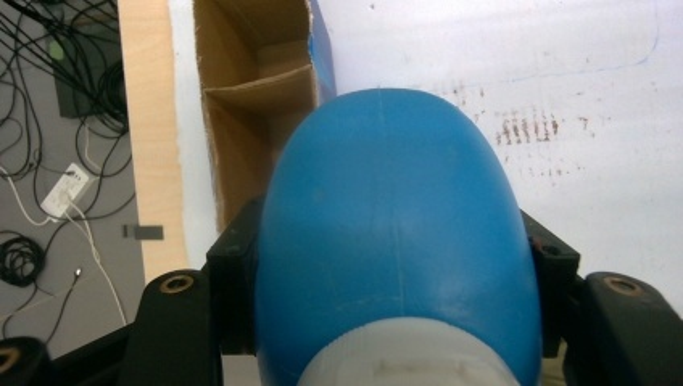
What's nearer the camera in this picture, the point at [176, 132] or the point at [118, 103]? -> The point at [176, 132].
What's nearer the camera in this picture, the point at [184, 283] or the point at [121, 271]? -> The point at [184, 283].
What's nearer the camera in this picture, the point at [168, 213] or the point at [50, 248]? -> The point at [168, 213].
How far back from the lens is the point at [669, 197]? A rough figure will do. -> 40 cm.
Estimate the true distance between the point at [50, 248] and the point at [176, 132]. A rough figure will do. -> 109 cm.
